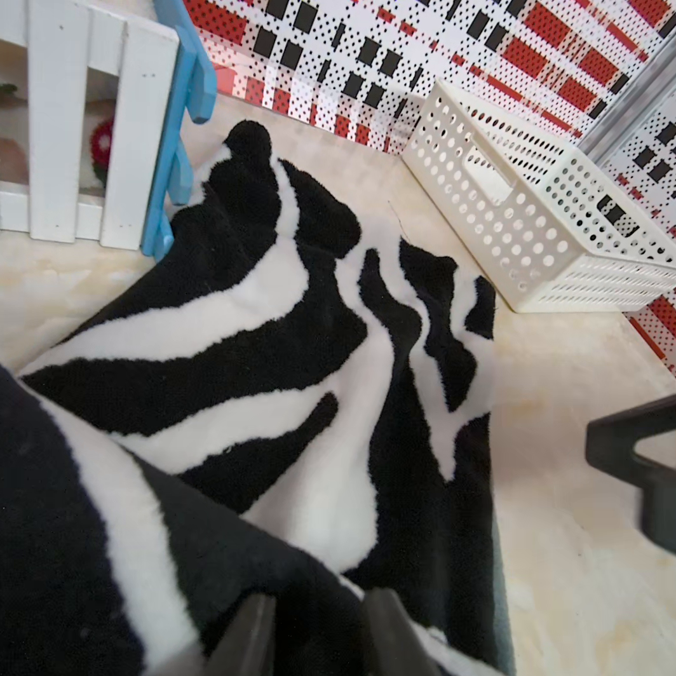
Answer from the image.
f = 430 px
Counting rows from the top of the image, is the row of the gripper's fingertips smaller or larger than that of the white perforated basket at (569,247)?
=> Larger
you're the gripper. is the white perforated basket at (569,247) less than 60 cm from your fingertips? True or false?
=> True
